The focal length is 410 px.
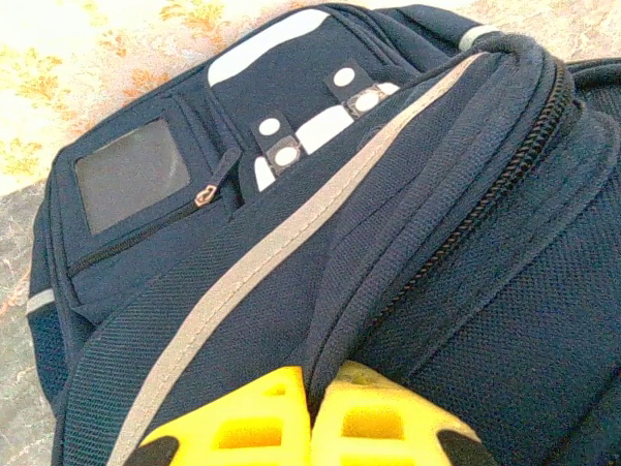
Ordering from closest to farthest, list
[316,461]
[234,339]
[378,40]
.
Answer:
[316,461] → [234,339] → [378,40]

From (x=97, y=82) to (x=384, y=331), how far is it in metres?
0.342

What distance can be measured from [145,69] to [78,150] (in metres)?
0.087

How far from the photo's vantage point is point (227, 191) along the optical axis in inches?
10.76

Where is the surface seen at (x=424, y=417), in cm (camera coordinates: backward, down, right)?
(-6.6, 3.0, 1.9)

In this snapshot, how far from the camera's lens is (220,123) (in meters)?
0.292

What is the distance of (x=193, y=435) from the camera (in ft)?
0.206

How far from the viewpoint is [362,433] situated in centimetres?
7.1

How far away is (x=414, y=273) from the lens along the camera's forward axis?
0.090 m

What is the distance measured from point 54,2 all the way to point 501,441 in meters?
0.349

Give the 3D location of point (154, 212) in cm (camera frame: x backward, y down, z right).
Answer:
(-28.3, -1.4, -10.9)

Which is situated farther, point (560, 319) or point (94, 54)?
point (94, 54)

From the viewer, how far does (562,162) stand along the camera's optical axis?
3.72 inches

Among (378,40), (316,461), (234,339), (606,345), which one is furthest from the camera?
(378,40)

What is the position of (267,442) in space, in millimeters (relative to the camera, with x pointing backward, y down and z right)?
(-68, 36, -7)

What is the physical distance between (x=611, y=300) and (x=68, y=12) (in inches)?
13.72

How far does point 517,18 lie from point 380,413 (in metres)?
0.420

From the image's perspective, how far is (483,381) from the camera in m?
0.086

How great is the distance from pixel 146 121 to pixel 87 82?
6.4 cm

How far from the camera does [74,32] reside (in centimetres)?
29.5

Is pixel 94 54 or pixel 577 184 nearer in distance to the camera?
pixel 577 184

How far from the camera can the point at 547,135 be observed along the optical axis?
9.1 centimetres
